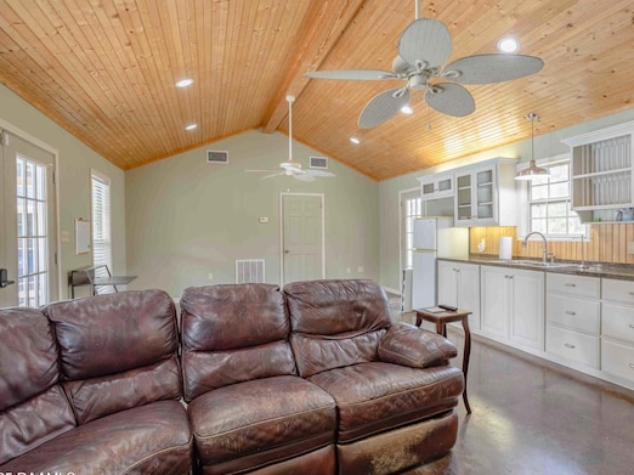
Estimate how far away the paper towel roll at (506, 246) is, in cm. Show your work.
Endpoints: (506, 235), (505, 260)
Physical span ≈ 32.2 cm
Span in pixels = √((506 - 505)² + (260 - 235)²) = 25 px
Focal length ≈ 370 px
Distance = focal length · physical span / span in pixels = 370 · 32.2 / 25 = 476.6 cm
